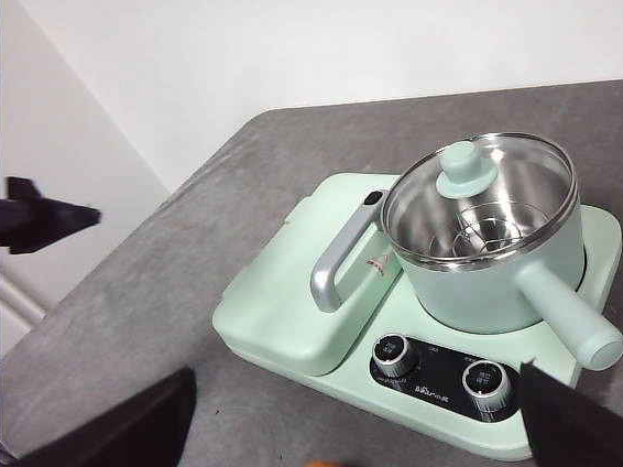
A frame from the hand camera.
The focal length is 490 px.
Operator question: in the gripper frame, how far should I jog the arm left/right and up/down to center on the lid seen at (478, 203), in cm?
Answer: Shift 9.6 cm to the right and 2.6 cm down.
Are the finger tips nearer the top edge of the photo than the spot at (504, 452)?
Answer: Yes.
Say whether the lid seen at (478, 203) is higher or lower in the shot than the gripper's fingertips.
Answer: In the shot, the lid seen at (478, 203) appears higher than the gripper's fingertips.
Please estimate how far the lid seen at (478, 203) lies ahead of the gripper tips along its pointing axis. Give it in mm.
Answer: Approximately 279 mm.
